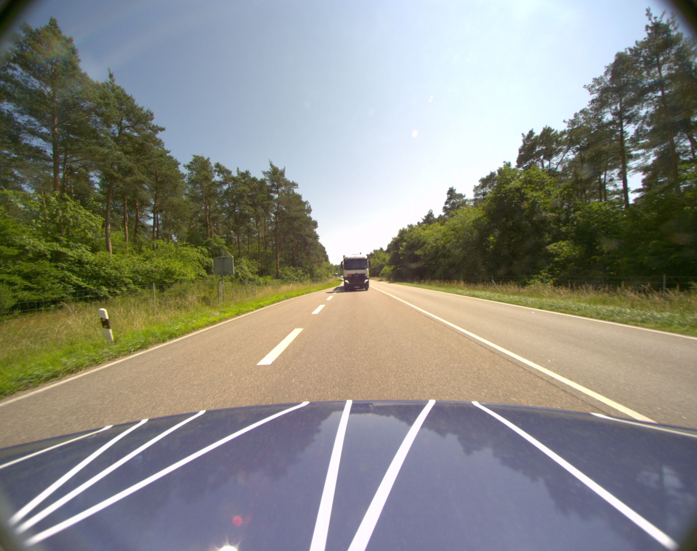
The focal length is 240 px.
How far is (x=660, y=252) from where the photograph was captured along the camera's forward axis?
493 inches

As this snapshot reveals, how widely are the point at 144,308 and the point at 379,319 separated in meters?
11.5

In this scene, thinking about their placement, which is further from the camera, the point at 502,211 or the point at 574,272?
the point at 502,211

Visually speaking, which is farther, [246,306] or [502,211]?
[502,211]

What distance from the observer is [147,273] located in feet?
74.5

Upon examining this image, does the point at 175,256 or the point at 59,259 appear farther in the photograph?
the point at 175,256

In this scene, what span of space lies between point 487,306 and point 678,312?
519cm

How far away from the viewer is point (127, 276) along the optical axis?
1879 cm

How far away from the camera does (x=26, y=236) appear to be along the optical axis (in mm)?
13226

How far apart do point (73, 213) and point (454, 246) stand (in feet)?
112

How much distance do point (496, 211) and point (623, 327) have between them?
2306 centimetres

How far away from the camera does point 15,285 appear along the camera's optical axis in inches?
502

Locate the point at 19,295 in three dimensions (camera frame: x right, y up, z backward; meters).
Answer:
(-16.50, -0.84, -12.22)

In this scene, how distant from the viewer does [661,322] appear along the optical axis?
6.14 metres

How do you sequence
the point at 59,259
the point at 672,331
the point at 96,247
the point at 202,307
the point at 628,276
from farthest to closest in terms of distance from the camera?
the point at 96,247 > the point at 59,259 > the point at 628,276 > the point at 202,307 > the point at 672,331

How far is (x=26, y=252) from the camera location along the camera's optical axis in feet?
50.5

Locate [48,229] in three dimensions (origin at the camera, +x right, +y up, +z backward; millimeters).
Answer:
(-18947, 3047, -15369)

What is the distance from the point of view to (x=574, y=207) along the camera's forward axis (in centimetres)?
2548

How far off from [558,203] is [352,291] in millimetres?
21056

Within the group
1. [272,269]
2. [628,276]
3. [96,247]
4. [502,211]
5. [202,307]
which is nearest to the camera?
[202,307]

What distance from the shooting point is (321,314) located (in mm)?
10840

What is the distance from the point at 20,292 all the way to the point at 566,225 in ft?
133

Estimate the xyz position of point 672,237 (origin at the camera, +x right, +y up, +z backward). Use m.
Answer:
(16.45, 2.06, -12.47)
